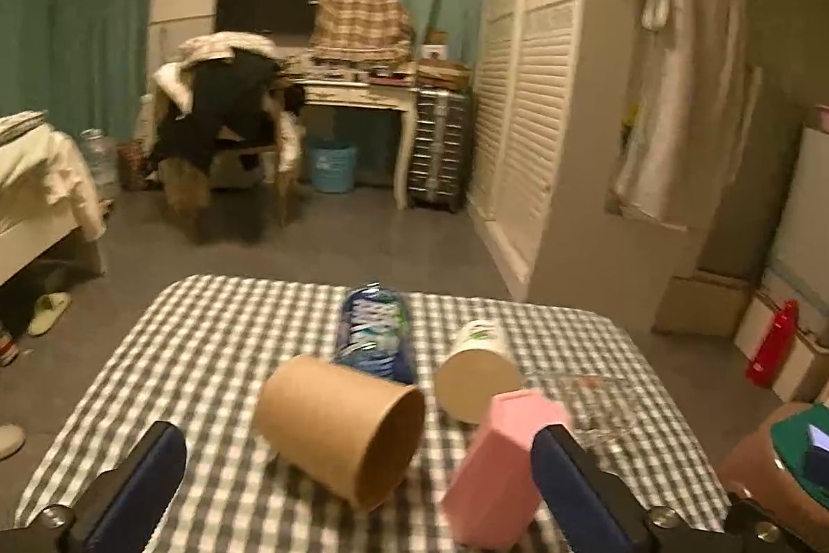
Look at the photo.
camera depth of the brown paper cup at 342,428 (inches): 9.1
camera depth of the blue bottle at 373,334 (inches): 13.1
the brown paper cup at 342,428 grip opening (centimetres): 7.3
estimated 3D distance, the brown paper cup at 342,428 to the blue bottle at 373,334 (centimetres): 11.3
